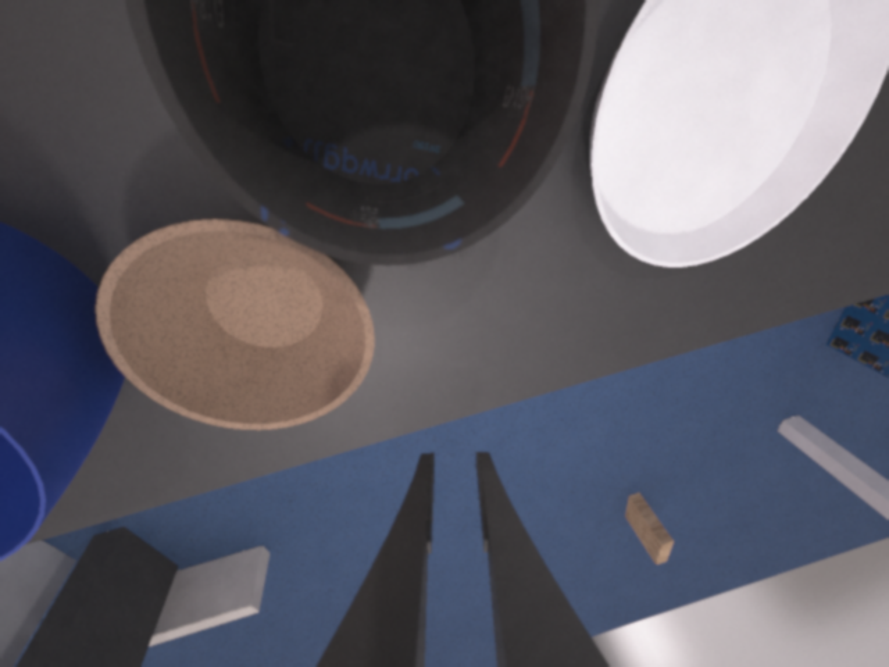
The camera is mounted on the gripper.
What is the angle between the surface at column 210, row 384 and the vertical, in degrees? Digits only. 31
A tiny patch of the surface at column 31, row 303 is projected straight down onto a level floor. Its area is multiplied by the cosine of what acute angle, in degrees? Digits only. 84
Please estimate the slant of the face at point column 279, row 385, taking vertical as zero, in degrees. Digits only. 32
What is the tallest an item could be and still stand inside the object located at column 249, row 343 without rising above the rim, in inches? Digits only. 1.3
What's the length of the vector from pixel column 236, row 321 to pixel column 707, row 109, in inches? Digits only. 9.4
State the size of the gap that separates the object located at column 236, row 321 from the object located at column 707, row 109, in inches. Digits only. 4.3
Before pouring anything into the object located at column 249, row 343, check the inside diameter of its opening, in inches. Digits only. 3.5
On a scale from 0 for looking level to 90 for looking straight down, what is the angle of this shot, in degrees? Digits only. 55
